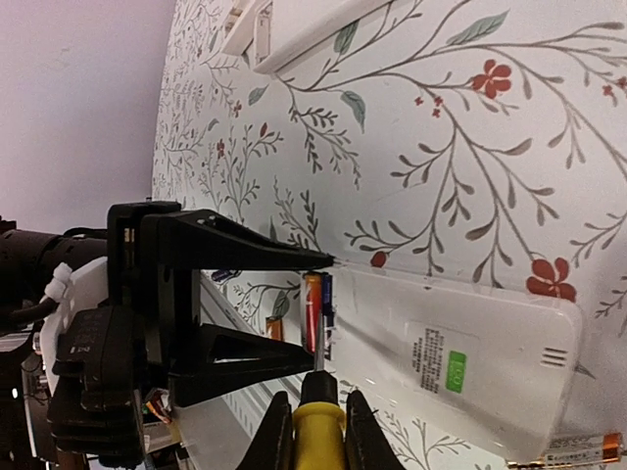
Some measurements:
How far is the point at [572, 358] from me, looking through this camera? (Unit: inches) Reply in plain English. Relative to the camera, the point at [572, 358] sits at a depth of 2.6in.
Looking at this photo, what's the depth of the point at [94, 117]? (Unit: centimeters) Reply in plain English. From where the picture was taken, the point at [94, 117] is about 51.4cm away.
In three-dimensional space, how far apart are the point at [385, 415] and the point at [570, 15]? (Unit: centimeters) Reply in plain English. The vector from the point at [385, 415] to the point at [570, 15] has a length of 18.8cm.
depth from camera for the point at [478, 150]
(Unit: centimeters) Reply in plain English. The point at [478, 150] appears at a camera distance of 10.8cm.
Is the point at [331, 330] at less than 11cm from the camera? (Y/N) N
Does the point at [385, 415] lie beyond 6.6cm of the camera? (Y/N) Y
